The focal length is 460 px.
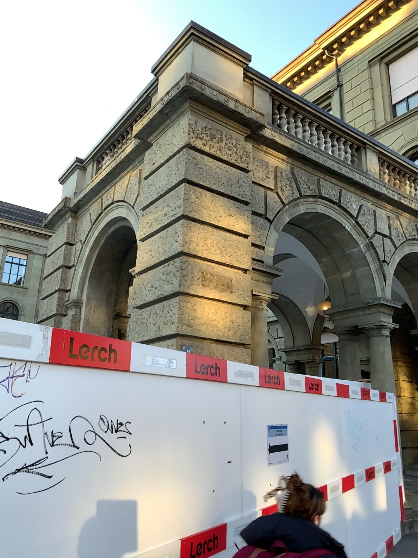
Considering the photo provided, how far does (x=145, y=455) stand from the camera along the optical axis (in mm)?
2385

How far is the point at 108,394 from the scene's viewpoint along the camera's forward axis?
2.22 m

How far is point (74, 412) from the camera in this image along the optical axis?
203 cm

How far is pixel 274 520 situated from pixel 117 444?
791mm

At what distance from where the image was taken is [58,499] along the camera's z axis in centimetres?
188

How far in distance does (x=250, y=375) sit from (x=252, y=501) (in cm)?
87

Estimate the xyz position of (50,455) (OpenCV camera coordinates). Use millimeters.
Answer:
(-641, 739, 1883)

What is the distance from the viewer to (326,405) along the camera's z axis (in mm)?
4812

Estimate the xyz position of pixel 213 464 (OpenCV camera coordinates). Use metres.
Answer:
(0.03, 1.21, 2.93)

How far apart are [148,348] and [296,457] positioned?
234 centimetres

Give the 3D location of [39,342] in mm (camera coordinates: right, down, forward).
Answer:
(-686, 280, 1884)

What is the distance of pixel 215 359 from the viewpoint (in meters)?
3.11

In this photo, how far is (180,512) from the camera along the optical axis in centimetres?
257

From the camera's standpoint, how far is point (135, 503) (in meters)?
2.25

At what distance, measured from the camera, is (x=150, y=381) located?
8.17ft
